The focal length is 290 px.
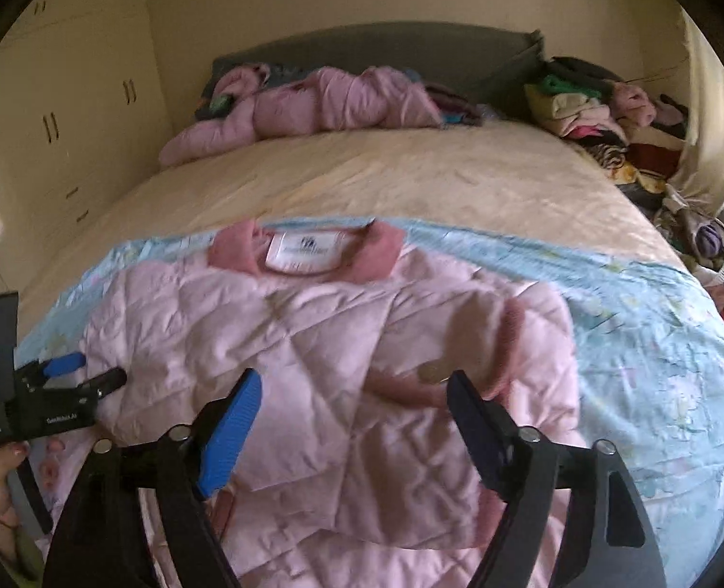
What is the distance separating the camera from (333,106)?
974 mm

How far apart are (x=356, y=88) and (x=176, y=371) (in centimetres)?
115.0

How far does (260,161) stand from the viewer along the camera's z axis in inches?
33.64

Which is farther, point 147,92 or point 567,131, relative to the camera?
point 147,92

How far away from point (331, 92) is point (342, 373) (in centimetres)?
113.9

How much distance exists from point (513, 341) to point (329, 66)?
6.089 ft

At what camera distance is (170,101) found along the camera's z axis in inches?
69.27

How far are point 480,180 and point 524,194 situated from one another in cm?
10.4

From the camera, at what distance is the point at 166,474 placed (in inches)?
1.95

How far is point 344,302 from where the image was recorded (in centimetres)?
20.1

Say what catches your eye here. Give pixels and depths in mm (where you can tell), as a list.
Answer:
- pale blue cartoon-print sheet (652, 347)
- pink quilted jacket (337, 367): 170 mm
- collar (239, 247): 327 mm
- bed (381, 186): 556 mm

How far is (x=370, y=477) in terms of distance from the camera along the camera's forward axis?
4.98 inches

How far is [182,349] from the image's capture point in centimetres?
17.5

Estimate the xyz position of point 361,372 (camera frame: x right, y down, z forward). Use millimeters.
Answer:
(0, 46, 169)

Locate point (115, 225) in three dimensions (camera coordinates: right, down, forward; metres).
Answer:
(-0.802, -0.231, 0.690)

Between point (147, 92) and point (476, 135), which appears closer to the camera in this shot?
point (476, 135)

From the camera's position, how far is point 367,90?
3.057ft

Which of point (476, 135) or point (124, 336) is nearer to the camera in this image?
point (124, 336)
